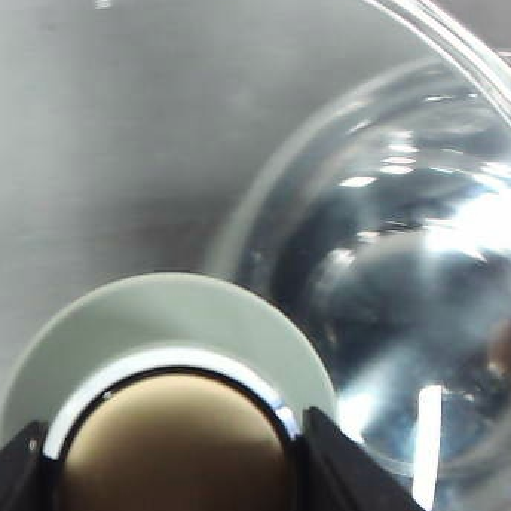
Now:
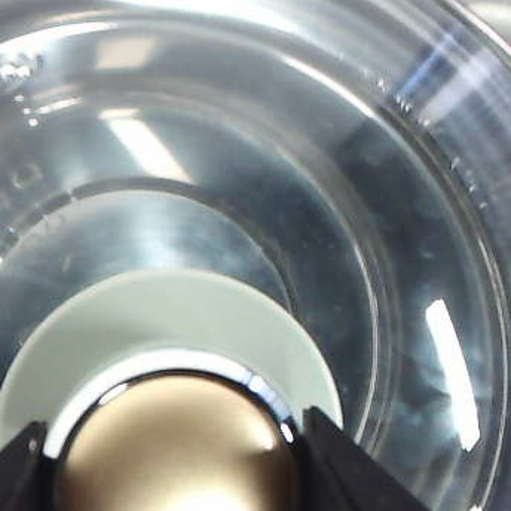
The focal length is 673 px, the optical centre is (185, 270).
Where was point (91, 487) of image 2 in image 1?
moved
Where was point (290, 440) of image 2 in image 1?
moved
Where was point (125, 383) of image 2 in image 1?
moved
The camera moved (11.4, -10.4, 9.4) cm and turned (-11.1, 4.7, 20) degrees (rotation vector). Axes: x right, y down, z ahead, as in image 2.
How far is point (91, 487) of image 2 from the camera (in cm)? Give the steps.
Same point in image 1: it moved, so can't triangulate
Estimated depth ≈ 10.0 cm
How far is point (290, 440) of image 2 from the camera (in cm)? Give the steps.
Same point in image 1: it moved, so can't triangulate
Estimated depth ≈ 10.4 cm
